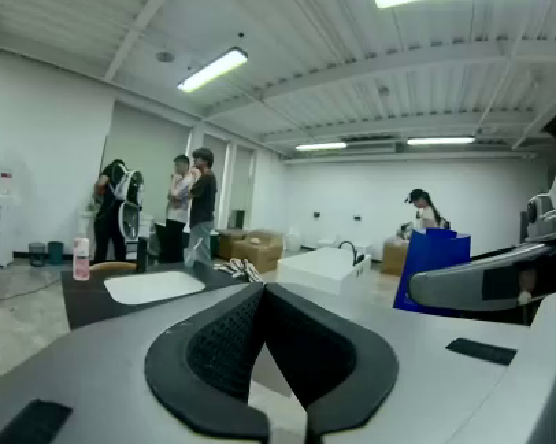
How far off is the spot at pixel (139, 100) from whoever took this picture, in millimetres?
Somewhere near 2543 millimetres.
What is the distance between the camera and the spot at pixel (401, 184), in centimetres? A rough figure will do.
Around 427 centimetres.
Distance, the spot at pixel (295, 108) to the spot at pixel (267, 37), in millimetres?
Straight line: 1671 millimetres.
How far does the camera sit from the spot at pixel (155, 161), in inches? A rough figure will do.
121 inches, roughly.
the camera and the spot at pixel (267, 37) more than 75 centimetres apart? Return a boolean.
true
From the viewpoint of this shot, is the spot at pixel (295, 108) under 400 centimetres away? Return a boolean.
true
